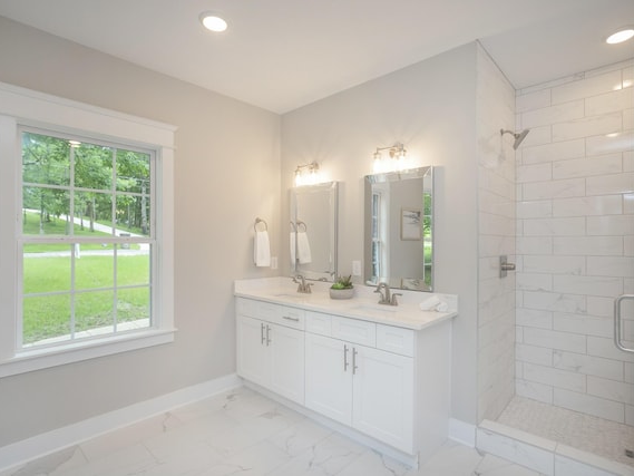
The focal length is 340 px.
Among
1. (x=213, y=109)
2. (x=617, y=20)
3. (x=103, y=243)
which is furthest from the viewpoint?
(x=213, y=109)

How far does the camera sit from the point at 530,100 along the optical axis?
9.17ft

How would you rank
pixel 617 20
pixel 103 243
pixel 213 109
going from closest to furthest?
pixel 617 20
pixel 103 243
pixel 213 109

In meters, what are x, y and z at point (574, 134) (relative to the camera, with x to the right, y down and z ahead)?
(2.00, -0.80, 2.58)

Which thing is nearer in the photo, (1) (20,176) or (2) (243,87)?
(1) (20,176)

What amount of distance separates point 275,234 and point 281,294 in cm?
72

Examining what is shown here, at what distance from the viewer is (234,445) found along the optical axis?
232 cm

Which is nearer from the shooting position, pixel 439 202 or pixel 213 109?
pixel 439 202

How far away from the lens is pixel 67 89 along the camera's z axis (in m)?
2.39

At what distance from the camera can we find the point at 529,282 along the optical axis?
2784 mm

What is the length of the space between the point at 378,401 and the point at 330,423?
55 cm

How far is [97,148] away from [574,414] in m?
4.09

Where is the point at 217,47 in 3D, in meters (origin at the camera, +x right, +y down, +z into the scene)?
(-0.69, -1.33, 2.44)

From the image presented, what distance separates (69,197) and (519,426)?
3.54 metres

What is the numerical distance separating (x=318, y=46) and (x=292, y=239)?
1769 millimetres

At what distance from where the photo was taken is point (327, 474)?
79.4 inches

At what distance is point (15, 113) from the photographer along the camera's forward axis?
7.16ft

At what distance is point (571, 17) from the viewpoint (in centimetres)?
196

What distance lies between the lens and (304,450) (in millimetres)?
2248

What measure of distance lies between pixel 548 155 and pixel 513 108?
50 centimetres

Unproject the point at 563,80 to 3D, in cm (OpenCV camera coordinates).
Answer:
(194, -124, 263)

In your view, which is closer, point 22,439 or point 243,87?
point 22,439

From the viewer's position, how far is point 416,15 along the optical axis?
6.67ft
